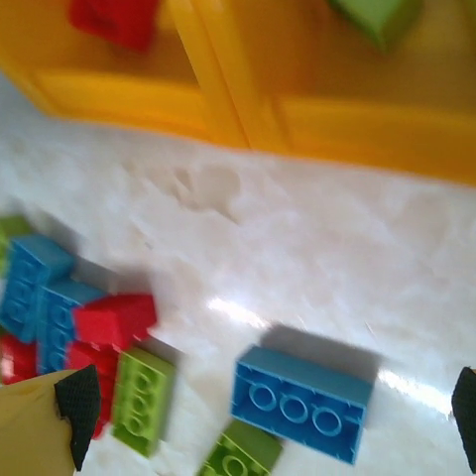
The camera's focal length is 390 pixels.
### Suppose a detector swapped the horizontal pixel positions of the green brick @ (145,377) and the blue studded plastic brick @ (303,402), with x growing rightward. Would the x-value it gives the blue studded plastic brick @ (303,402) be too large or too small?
too small

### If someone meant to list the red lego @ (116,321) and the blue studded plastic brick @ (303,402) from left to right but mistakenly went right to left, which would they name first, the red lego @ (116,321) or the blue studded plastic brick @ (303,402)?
the blue studded plastic brick

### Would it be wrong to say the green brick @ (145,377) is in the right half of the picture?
yes

